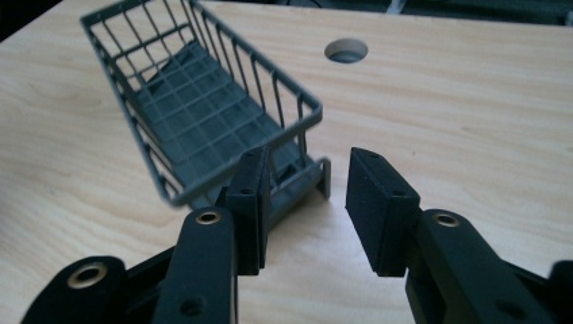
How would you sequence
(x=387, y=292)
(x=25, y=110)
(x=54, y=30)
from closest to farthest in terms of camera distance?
(x=387, y=292) < (x=25, y=110) < (x=54, y=30)

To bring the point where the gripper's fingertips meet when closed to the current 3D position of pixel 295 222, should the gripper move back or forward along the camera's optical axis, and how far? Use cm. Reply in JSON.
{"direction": "forward", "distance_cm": 11.8}

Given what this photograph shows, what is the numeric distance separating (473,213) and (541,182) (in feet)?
0.198

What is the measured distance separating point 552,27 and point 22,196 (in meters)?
0.578

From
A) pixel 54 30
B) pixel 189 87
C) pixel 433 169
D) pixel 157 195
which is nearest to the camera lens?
pixel 433 169

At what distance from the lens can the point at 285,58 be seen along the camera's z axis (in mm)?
352

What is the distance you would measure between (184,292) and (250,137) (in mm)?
207

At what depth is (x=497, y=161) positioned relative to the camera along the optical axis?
0.776 ft

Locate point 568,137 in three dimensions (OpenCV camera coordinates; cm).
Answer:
(23.2, -2.0, 24.1)

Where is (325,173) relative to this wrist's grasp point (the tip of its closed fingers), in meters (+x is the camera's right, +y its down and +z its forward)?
(0.020, 0.002, 0.105)

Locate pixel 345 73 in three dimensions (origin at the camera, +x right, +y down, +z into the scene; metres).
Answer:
(0.065, -0.097, 0.322)

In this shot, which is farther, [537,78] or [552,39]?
[552,39]

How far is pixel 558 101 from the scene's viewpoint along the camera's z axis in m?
0.262

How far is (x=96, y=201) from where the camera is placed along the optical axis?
26.6 centimetres

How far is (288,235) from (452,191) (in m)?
0.132

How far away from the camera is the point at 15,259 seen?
24.5 cm

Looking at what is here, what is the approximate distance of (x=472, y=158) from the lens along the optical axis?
0.792 feet

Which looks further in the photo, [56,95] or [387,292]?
[56,95]

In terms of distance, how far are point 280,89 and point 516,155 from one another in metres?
0.224

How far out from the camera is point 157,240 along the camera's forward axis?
236 mm

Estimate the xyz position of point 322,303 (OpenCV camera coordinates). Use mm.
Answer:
(24, 94, 195)

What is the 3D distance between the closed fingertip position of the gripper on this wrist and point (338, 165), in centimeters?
14.8

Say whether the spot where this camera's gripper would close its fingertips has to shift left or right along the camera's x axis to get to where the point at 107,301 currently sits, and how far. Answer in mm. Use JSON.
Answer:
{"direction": "left", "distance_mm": 40}

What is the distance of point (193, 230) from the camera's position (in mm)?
66

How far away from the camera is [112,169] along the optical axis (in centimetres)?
28.6

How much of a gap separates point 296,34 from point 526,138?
0.894 feet

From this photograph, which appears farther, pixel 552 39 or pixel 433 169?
pixel 552 39
